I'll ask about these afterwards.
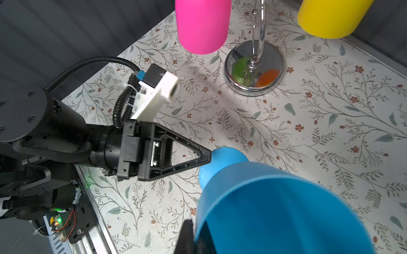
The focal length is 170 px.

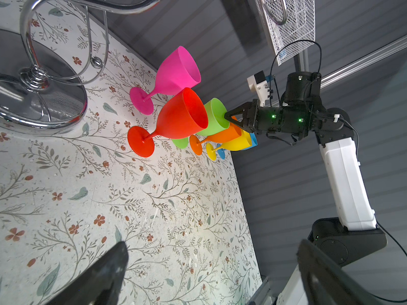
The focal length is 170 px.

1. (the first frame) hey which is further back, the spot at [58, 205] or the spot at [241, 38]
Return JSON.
{"answer": "spot at [241, 38]"}
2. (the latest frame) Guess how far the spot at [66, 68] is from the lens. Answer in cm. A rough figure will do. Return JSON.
{"answer_cm": 31}
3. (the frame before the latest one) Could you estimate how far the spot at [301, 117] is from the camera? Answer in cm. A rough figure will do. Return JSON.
{"answer_cm": 40}
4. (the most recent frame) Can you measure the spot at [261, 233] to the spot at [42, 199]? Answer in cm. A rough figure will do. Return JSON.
{"answer_cm": 82}
